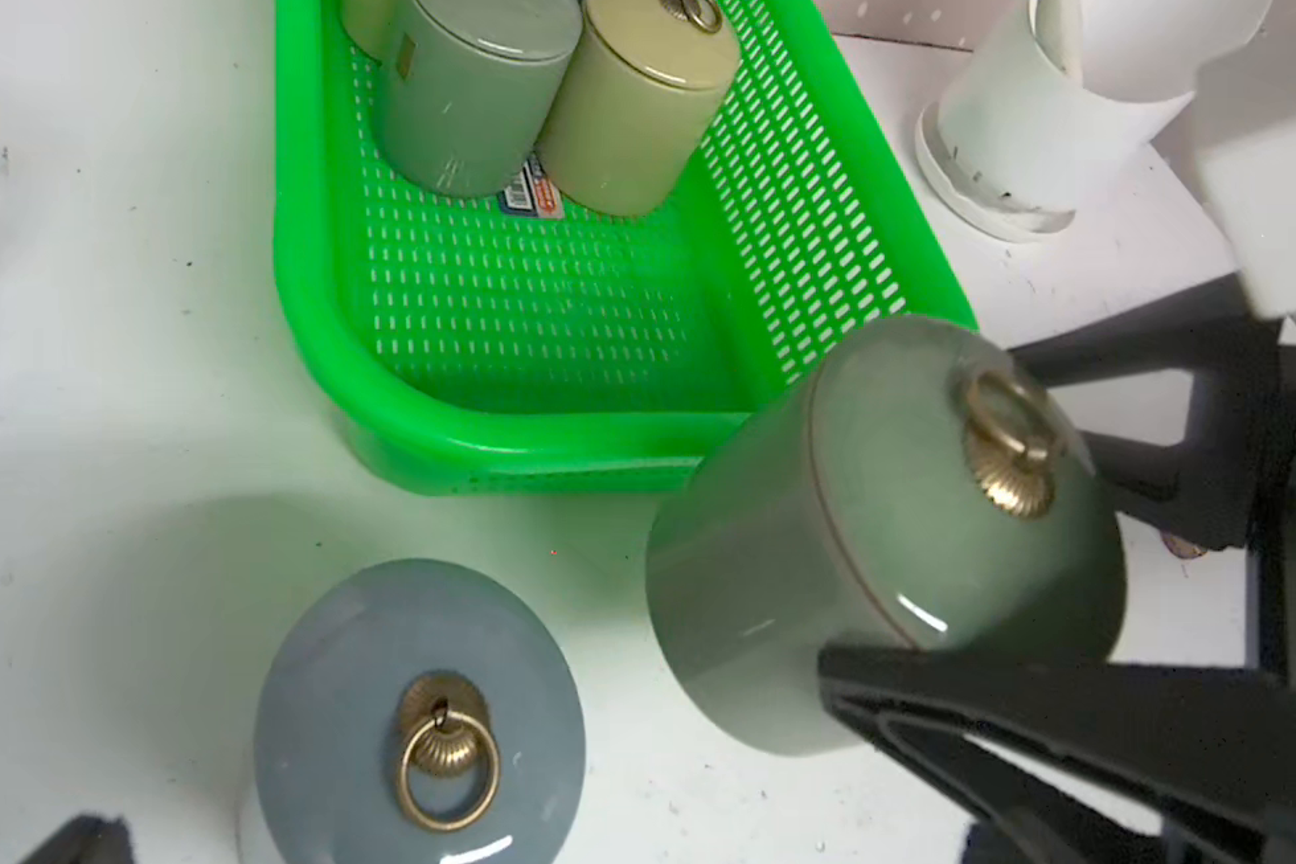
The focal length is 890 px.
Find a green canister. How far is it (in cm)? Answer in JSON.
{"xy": [880, 531], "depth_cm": 17.2}
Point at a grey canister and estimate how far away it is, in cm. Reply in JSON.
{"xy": [417, 749], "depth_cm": 19.6}
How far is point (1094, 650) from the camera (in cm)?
17.4
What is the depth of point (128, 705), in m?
0.27
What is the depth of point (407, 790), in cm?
19.1
